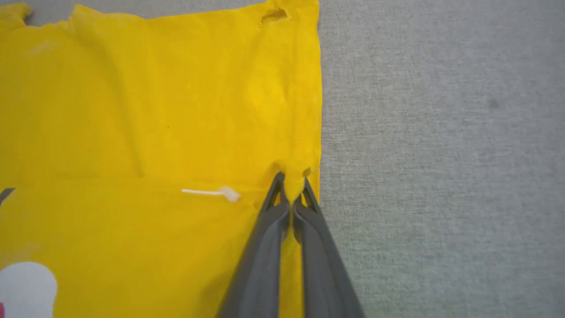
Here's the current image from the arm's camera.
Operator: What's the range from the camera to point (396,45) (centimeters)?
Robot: From the viewpoint of this photo, point (396,45) is 14.5 centimetres away.
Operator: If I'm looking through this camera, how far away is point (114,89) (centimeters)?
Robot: The depth of point (114,89) is 14.6 centimetres.
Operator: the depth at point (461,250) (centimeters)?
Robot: The distance between the camera and point (461,250) comes out to 10.3 centimetres.
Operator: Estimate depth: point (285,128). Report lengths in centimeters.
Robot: The photo places point (285,128) at a depth of 12.6 centimetres.
